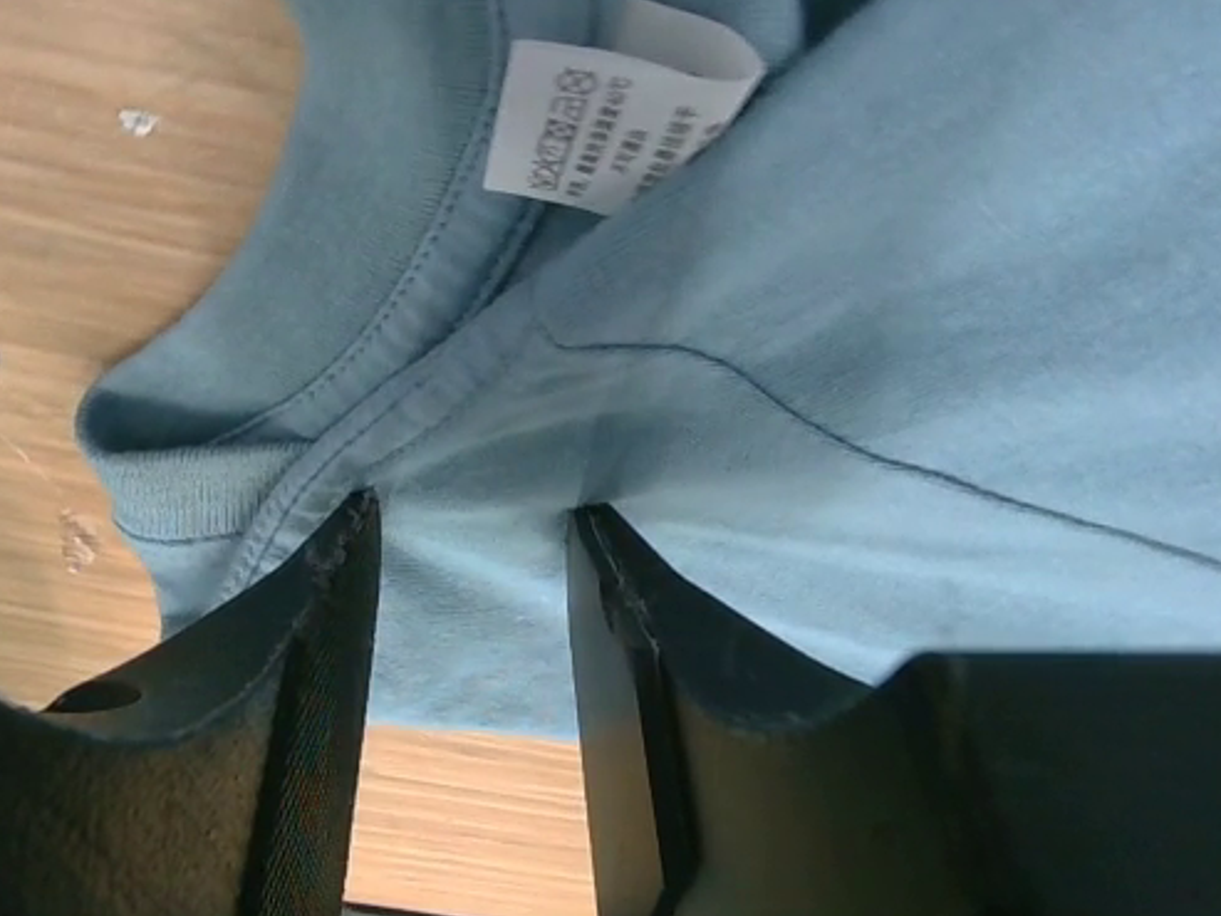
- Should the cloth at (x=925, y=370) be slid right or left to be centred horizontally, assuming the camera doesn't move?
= left
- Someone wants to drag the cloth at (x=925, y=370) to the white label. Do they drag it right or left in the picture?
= left
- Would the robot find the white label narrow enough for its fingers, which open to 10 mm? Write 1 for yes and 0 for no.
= 0
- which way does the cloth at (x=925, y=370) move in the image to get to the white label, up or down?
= up
